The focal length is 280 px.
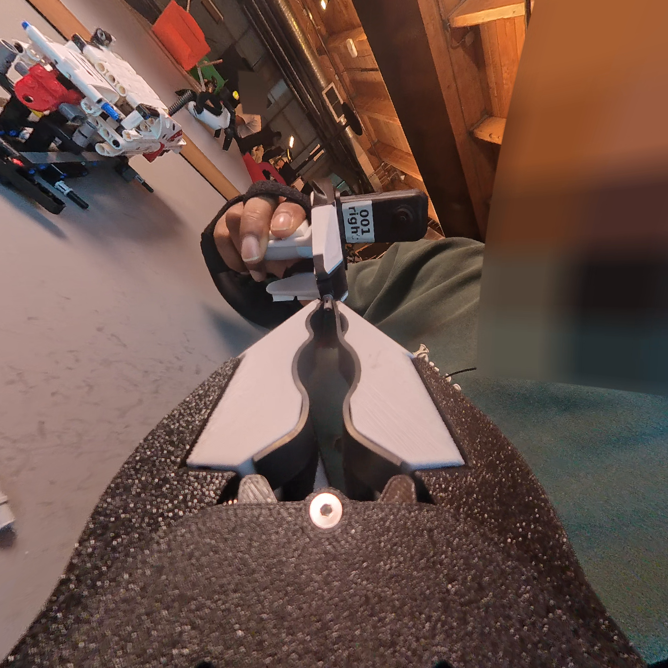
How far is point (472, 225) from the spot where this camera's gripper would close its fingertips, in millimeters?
5393

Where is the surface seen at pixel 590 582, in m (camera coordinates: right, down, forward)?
(0.158, 0.153, 0.173)

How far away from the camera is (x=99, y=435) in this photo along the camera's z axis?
130 millimetres

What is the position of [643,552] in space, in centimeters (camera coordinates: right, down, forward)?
(19.0, 13.4, 17.2)

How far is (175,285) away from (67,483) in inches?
7.16

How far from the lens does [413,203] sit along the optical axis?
25.3 cm

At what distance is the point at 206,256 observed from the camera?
0.25m

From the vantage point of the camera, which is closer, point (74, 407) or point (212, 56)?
point (74, 407)

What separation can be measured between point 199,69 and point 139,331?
130.08 inches

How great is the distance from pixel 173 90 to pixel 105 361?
93.0 centimetres

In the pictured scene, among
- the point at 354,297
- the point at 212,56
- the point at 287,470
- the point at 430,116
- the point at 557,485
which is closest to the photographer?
the point at 287,470

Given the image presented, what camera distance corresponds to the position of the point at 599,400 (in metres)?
0.22

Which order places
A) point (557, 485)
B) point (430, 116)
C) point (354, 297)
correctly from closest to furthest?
point (557, 485) < point (354, 297) < point (430, 116)

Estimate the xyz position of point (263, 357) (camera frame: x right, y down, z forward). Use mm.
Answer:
(-24, 8, 97)

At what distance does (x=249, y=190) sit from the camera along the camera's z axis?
0.19 meters

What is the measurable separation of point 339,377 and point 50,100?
0.31 m

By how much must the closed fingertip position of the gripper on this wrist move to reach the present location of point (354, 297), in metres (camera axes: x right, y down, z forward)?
(0.032, -0.043, 0.296)

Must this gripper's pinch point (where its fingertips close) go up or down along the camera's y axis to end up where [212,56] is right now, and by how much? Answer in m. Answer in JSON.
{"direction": "up", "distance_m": 4.185}

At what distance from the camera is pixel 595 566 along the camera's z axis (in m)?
0.17

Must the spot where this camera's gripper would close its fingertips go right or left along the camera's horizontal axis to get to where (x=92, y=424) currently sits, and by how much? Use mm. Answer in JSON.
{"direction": "left", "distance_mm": 112}

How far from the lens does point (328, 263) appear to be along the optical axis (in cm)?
15.0

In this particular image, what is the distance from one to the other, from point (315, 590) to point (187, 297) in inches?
10.29

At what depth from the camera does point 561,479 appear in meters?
0.20

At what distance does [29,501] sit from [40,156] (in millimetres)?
222

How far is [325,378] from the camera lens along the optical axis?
34.8cm

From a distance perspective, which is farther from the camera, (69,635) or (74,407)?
(74,407)

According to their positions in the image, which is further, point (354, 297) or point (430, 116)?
point (430, 116)
